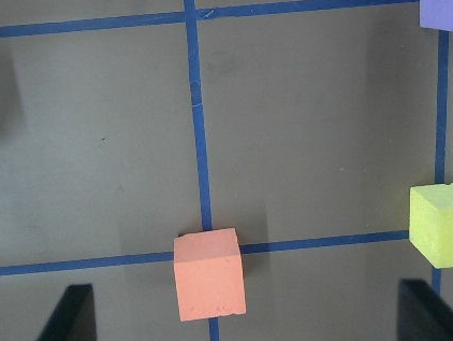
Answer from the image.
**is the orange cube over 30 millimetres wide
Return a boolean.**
true

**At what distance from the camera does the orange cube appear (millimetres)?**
446 millimetres

